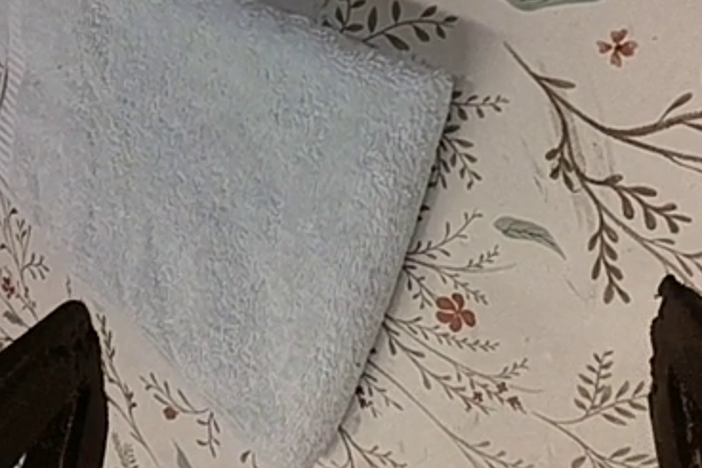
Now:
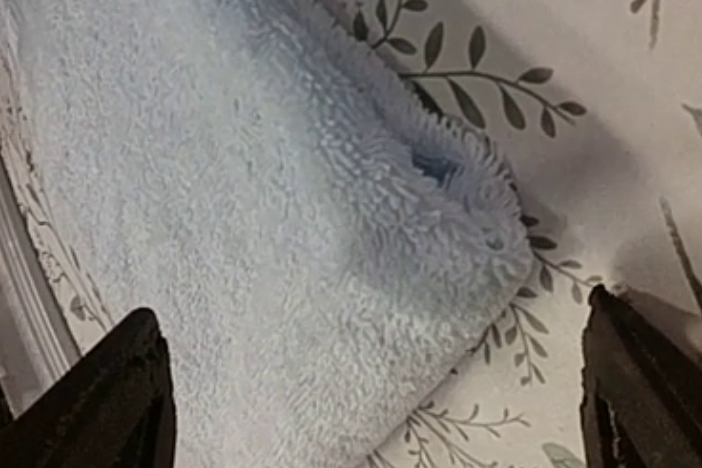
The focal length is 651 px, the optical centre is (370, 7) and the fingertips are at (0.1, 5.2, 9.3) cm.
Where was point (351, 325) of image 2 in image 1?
[366, 159]
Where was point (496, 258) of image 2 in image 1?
[435, 74]
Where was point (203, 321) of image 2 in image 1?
[239, 278]
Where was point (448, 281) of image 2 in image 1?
[415, 92]
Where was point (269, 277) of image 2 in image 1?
[299, 187]
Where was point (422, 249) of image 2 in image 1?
[398, 81]
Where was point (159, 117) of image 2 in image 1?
[189, 135]
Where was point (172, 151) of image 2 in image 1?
[203, 154]
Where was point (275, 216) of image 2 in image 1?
[300, 138]
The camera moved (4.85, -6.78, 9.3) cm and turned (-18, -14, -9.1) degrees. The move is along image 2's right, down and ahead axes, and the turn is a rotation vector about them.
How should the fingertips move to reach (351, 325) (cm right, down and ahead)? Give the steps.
Same point in image 1: (366, 159)
Lens distortion: significant, but it mostly cancels in the depth
Without the rotation = (366, 159) rotated by (18, 14, 9.1) degrees = (519, -37)
Parallax in y = -37 − 325 = -362 px
Pixels from centre = -37 − 7 = -44 px
Depth = (focal length × move down − pixels from centre × move ahead) / parallax = (651 × (-6.78) − (-44) × 9.3) / (-362) = (-4413.78 − (-409.2)) / (-362) = -4004.58 / (-362) = 11.1 cm
Right of the camera ≈ -0.3 cm
Down from the camera ≈ 5.9 cm
Offset = (right, down, depth) − fingertips = (-0.3, 5.9, 11.1) − (0.1, 5.2, 9.3) = (-0.4, 0.7, 1.8) cm
Would the fingertips close on that exact spot? maybe
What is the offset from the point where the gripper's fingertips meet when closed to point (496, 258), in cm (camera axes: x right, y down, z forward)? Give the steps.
Same point in image 1: (435, 74)
Lens distortion: significant, but it mostly cancels in the depth
Without the rotation = (435, 74) rotated by (18, 14, 9.1) degrees = (611, -111)
Parallax in y = -111 − 258 = -369 px
Pixels from centre = -111 − 7 = -118 px
Depth = (focal length × move down − pixels from centre × move ahead) / parallax = (651 × (-6.78) − (-118) × 9.3) / (-369) = (-4413.78 − (-1097.4)) / (-369) = -3316.38 / (-369) = 9.0 cm
Right of the camera ≈ 1.9 cm
Down from the camera ≈ 3.7 cm
Offset = (right, down, depth) − fingertips = (1.9, 3.7, 9.0) − (0.1, 5.2, 9.3) = (1.8, -1.5, -0.3) cm
Would the fingertips close on that exact spot? maybe
